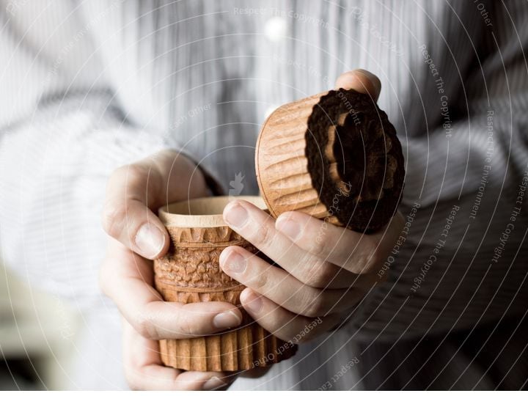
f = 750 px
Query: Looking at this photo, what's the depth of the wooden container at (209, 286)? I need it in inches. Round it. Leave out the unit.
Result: 13
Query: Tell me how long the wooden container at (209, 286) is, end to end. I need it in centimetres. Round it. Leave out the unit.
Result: 8
